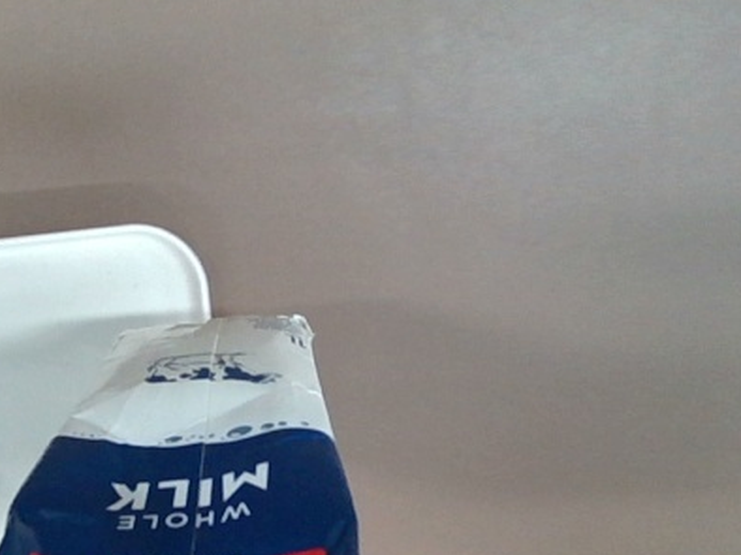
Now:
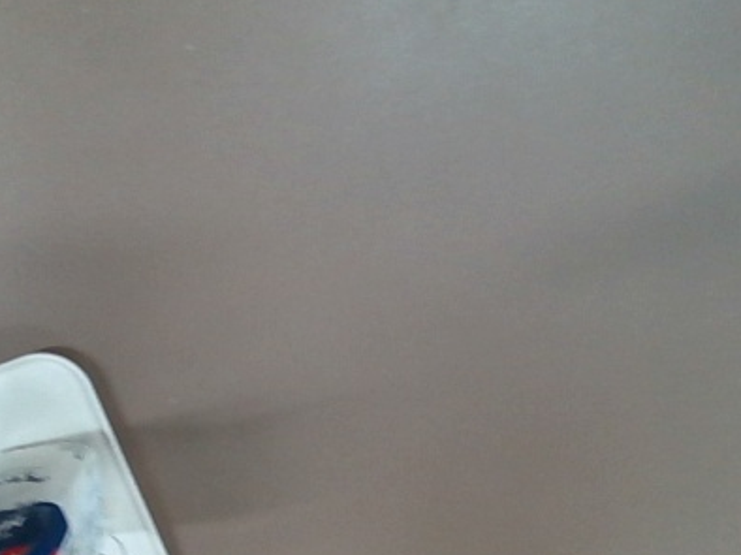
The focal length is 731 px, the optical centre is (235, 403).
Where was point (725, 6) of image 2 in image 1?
out of view
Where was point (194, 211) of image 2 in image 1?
[410, 85]
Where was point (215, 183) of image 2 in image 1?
[448, 54]
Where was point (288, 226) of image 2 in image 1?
[523, 138]
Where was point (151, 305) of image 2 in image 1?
[314, 199]
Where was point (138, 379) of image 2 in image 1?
[266, 295]
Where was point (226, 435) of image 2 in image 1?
[357, 398]
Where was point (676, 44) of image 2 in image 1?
out of view
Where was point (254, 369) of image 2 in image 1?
[420, 319]
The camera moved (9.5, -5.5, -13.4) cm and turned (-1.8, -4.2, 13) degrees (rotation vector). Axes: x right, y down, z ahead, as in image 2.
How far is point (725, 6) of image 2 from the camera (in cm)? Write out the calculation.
Match in image 1: out of view, so can't triangulate
Depth by eye ≈ 42.4 cm
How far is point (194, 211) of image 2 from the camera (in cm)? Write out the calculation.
Match in image 1: (410, 85)
Lens distortion: small
Corrected for the turn = (410, 85) rotated by (1.8, 4.2, -13) degrees = (389, 13)
Parallax in y = 13 - 211 = -198 px
Pixels from centre = 13 - 403 = -390 px
Depth = (focal length × move down - pixels from centre × move ahead) / parallax = (731 × (-5.5) - (-390) × (-13.4)) / (-198) = (-4020.5 - 5226) / (-198) = -9246.5 / (-198) = 46.7 cm
